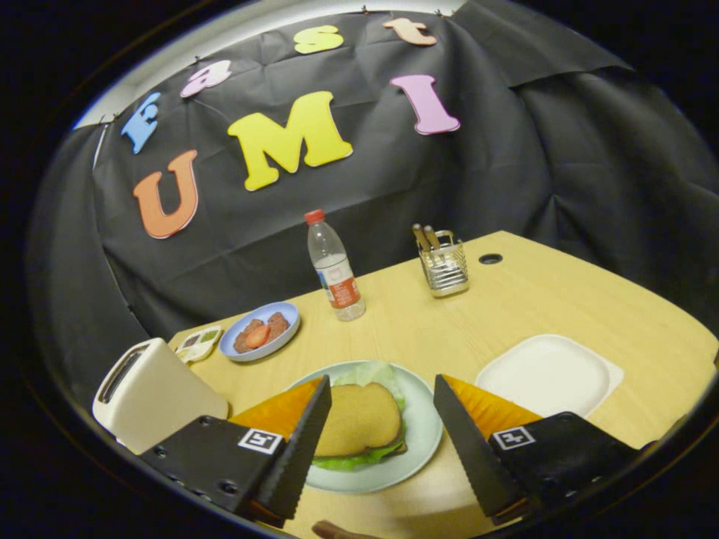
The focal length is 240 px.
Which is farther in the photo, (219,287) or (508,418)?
(219,287)

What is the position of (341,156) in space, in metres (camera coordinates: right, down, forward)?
(-0.065, -0.393, 0.660)

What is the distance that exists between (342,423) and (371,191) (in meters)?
0.680

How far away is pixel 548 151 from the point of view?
574 millimetres

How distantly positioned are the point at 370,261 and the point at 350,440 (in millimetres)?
645

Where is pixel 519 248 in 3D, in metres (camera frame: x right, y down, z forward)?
(0.410, -0.067, 0.523)

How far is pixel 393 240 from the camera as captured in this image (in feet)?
2.476

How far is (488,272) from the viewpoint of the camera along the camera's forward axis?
462 millimetres

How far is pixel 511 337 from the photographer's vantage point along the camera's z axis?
0.874 feet

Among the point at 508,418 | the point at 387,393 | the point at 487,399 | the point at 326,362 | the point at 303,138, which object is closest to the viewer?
the point at 508,418

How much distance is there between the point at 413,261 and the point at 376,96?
64.4 cm

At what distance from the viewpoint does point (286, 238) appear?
72.1 centimetres

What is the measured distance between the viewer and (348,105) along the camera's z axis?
0.599 m

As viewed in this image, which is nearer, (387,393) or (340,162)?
(387,393)

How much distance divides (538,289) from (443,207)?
1.589ft

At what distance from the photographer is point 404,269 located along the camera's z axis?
2.105 ft

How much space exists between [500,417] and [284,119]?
87.7 cm

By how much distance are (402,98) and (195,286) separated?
3.340ft

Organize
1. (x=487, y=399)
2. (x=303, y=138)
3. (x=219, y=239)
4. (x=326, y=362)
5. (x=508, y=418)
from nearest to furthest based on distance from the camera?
(x=508, y=418)
(x=487, y=399)
(x=326, y=362)
(x=303, y=138)
(x=219, y=239)

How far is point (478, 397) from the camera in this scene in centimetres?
9.6

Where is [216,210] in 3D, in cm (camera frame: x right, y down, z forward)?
(-47.4, -21.9, 66.3)

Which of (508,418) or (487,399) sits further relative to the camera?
(487,399)

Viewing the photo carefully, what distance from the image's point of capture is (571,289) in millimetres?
295
